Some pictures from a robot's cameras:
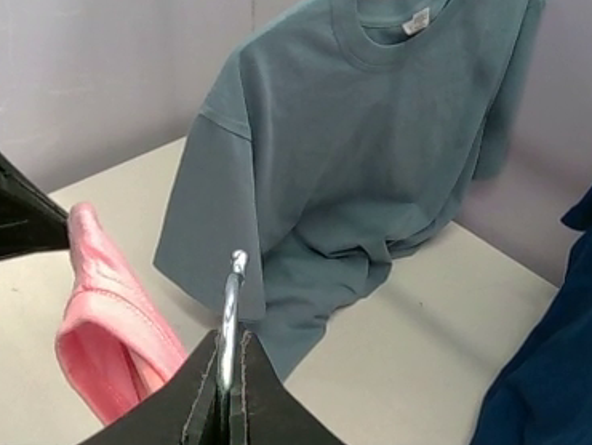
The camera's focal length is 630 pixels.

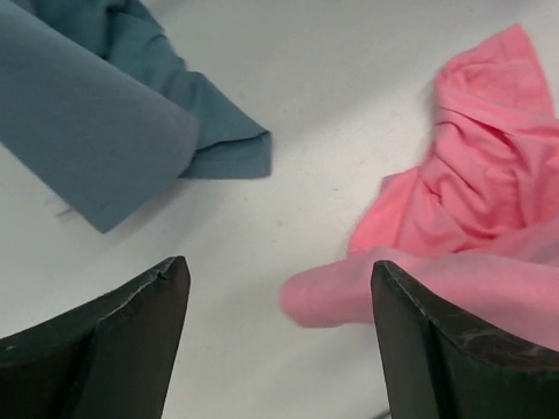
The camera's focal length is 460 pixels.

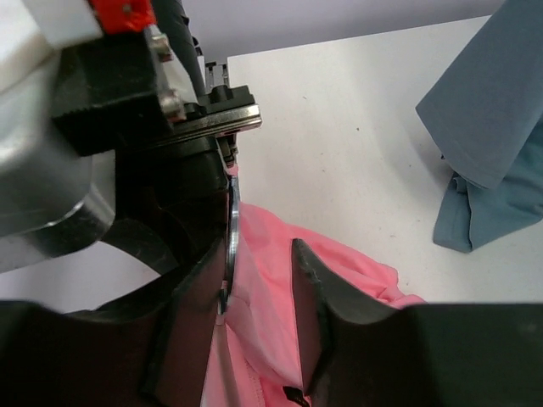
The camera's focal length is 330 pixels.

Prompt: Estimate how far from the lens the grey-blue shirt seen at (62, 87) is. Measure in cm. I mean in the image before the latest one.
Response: approx. 27.8 cm

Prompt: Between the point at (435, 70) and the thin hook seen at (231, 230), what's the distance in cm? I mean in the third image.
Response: approx. 62.2 cm

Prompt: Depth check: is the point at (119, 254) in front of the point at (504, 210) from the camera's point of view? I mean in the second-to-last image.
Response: no

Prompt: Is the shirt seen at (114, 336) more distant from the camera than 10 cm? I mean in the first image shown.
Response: yes

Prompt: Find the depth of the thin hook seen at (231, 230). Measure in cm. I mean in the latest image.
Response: approx. 14.9 cm

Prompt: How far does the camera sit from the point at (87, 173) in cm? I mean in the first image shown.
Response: approx. 101.7 cm

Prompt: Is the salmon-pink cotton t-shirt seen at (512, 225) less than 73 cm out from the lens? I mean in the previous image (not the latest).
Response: yes

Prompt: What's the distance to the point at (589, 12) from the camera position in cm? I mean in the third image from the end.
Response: approx. 71.5 cm

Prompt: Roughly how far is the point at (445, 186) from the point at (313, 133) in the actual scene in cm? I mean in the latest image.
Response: approx. 22.0 cm

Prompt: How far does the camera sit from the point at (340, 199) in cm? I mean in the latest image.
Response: approx. 48.8 cm

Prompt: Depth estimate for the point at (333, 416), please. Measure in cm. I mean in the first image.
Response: approx. 67.9 cm

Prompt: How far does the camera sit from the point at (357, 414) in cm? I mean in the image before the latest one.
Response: approx. 41.0 cm

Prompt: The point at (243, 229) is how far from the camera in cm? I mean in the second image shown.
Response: approx. 47.2 cm

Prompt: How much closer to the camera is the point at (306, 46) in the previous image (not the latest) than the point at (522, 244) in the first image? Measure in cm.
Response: 39.6 cm

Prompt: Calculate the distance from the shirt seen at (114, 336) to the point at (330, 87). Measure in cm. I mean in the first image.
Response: approx. 45.2 cm

